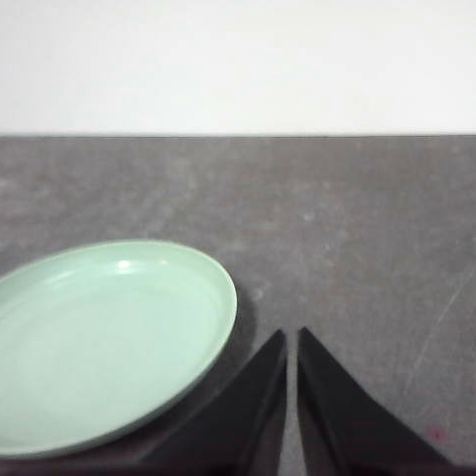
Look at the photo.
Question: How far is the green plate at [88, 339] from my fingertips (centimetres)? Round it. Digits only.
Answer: 25

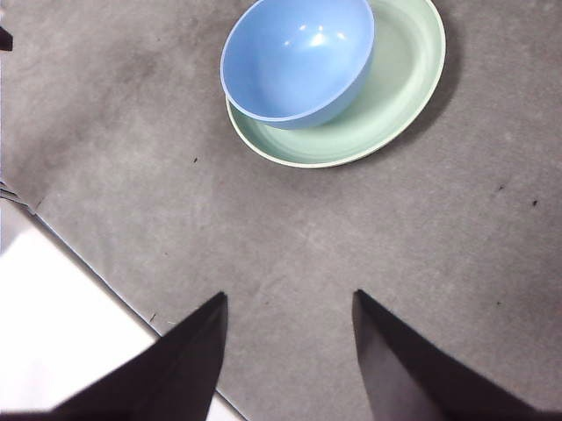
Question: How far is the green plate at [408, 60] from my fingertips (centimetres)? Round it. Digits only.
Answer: 29

